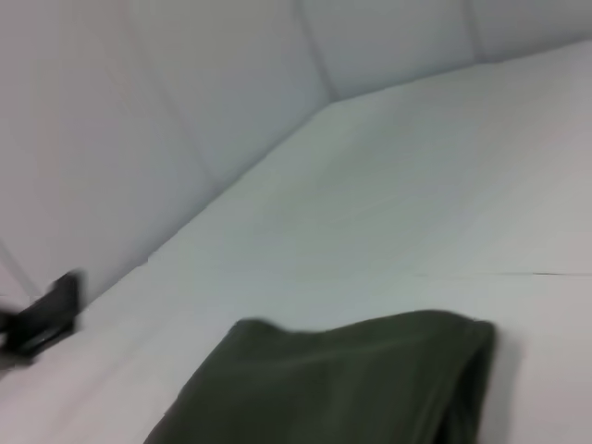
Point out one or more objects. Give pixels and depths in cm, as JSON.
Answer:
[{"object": "shirt", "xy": [351, 388], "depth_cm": 45.7}]

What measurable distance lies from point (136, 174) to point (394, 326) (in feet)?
2.254

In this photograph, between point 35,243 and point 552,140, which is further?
point 35,243

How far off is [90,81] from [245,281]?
489 mm

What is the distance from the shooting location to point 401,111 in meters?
1.020

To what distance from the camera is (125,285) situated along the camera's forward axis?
0.954 m

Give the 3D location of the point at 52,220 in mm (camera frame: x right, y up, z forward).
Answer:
(-415, 7, 942)

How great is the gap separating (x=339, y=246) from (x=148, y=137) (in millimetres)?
524

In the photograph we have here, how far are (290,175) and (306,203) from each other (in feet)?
0.541

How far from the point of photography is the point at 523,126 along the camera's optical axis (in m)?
0.728

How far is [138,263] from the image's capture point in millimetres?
1043

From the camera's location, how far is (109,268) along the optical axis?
1.013 metres

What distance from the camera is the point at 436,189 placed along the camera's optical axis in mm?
693

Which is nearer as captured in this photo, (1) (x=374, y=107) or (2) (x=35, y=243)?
(2) (x=35, y=243)

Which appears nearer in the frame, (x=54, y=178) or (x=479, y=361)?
(x=479, y=361)

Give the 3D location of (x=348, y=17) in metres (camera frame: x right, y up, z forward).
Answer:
(0.097, 0.429, 1.164)

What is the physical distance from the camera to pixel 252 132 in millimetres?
1201

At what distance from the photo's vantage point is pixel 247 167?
1.200 metres
